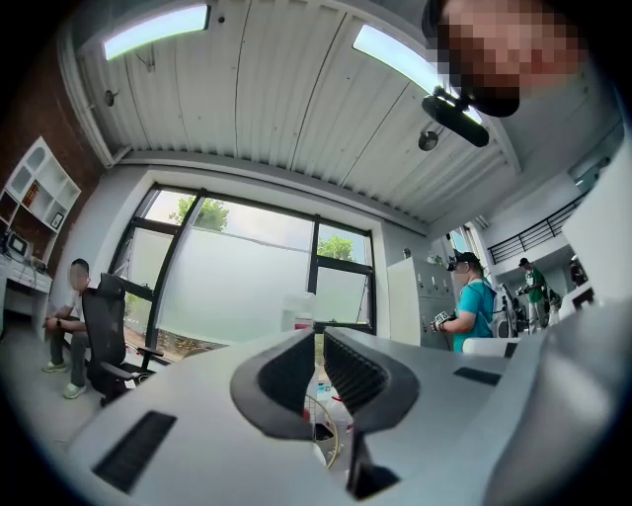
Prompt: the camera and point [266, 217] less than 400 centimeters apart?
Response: Yep

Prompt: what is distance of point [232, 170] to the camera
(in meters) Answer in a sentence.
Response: Point [232, 170] lies at roughly 1.469 meters from the camera.

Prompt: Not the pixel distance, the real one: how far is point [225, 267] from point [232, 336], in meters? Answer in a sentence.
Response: Going straight from point [225, 267] to point [232, 336] covers 0.723 meters.

